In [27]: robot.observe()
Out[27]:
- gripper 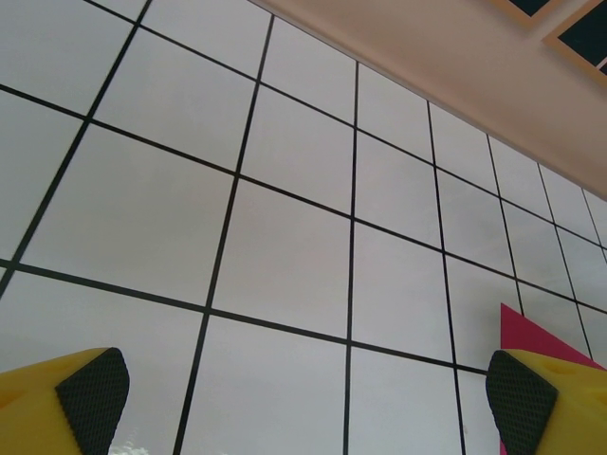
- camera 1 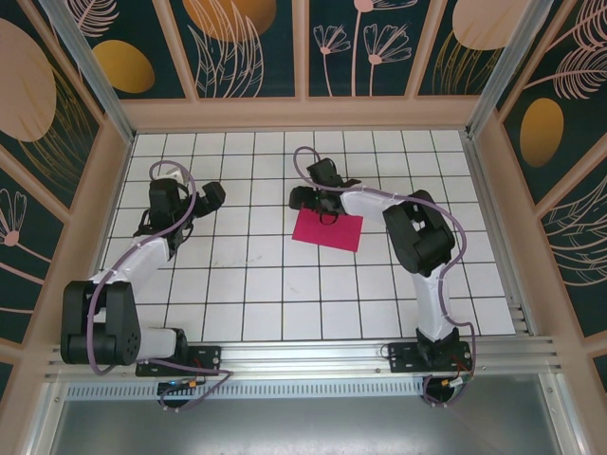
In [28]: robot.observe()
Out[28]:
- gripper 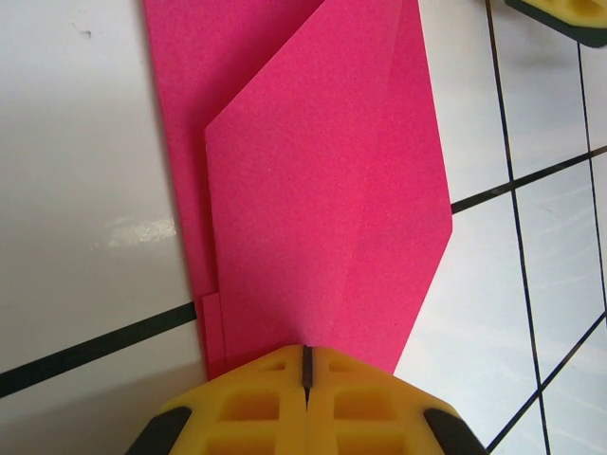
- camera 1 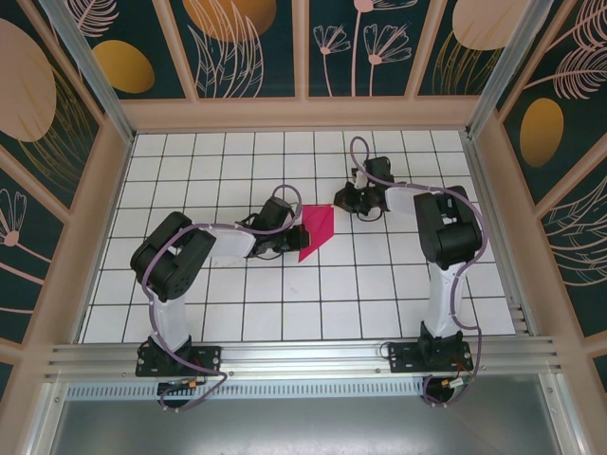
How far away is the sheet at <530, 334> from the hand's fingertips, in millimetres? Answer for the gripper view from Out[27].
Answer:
321 millimeters
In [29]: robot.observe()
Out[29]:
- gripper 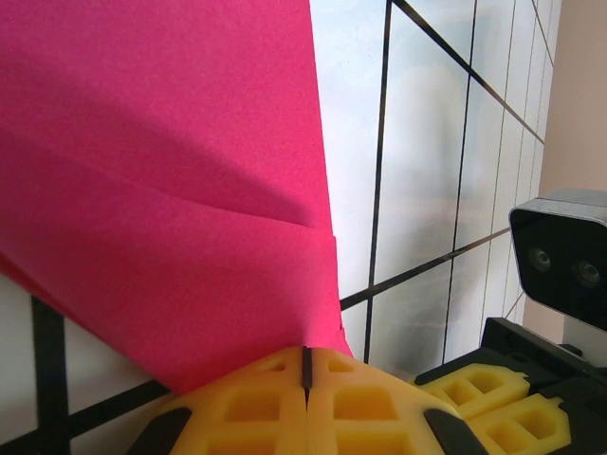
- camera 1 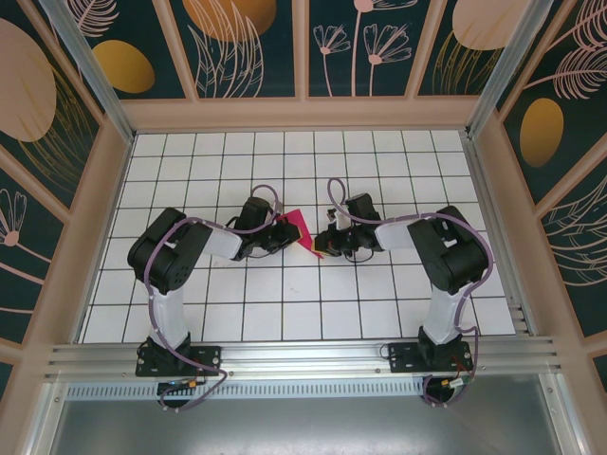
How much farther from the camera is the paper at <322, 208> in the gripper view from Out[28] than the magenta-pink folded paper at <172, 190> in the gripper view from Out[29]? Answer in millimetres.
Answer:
36 millimeters
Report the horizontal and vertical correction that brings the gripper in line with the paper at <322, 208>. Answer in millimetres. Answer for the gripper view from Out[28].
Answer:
right by 4 millimeters, up by 33 millimeters
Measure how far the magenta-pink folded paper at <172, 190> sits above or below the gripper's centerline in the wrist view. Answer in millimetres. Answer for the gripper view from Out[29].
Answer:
up by 50 millimeters
